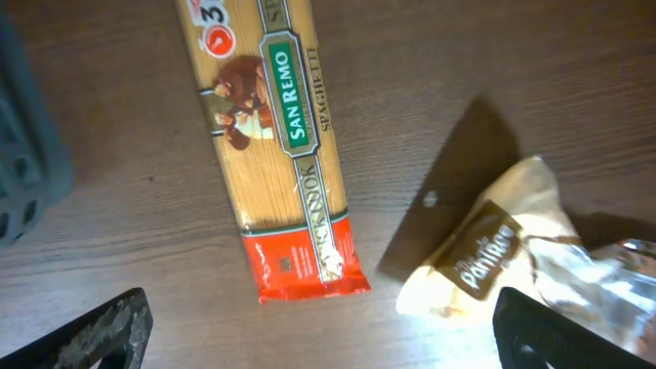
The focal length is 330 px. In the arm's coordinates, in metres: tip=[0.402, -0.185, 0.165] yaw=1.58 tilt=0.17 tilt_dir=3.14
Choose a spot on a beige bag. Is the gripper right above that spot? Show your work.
Beige bag: at (482, 255)
Spot straight below the gripper: (325, 179)
Gap right in the image ≈ 0.112 m
Gap up in the image ≈ -0.051 m
Image right, in the arm's axes = (cos(yaw), sin(yaw)) = (cos(1.58), sin(1.58)) = (-0.009, 1.000)
Image up, in the arm's axes = (-sin(yaw), cos(yaw)) = (-1.000, -0.009)
Move = gap right × image right + gap up × image up = 0.112 × (-0.009, 1.000) + (-0.051) × (-1.000, -0.009) = (0.050, 0.112) m
New position = tip + move = (0.402, -0.185) + (0.050, 0.112) = (0.452, -0.073) m
Length of the move = √(0.050² + 0.112²) = 0.123 m
Lined up (within 0.02 m)? 0.123 ≥ 0.02, so no
